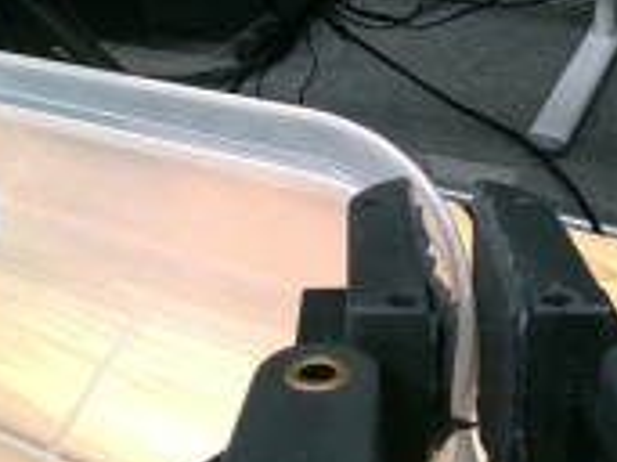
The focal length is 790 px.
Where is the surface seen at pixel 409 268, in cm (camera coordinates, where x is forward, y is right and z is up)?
(8.4, 1.1, -0.4)

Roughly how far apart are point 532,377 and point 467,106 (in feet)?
4.542

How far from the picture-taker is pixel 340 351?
0.074 m

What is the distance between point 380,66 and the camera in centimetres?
155.1

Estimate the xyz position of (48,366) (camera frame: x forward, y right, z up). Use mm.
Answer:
(276, -86, -45)

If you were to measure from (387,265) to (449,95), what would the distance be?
140.8cm

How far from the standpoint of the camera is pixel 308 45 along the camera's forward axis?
5.408ft

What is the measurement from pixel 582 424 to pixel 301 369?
1.14 inches

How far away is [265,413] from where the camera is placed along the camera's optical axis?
6.6 cm

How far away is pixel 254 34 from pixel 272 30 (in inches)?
1.50

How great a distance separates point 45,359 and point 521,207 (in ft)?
0.714

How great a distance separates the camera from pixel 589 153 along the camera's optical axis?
1275 millimetres

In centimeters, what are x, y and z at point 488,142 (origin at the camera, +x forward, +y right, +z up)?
(133.5, 31.6, 15.4)

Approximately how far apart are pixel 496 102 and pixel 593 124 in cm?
18.2

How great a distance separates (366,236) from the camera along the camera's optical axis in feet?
0.303

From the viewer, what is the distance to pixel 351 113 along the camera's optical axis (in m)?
1.451

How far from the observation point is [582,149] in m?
1.288

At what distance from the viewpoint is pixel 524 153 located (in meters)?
1.299
